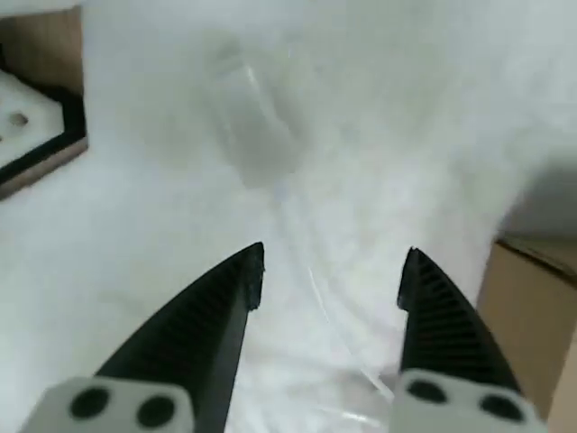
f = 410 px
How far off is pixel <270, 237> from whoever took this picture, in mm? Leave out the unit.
174
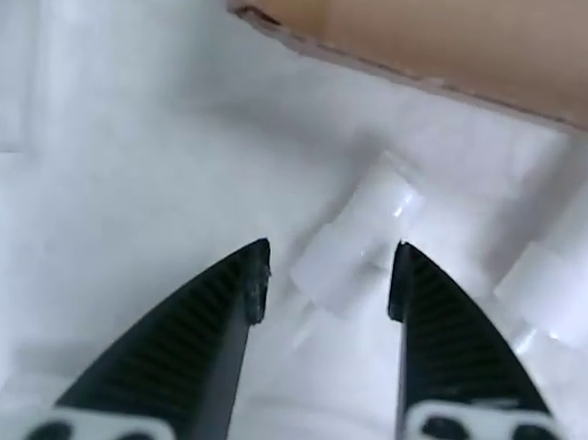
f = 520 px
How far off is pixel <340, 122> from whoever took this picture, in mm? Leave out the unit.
155
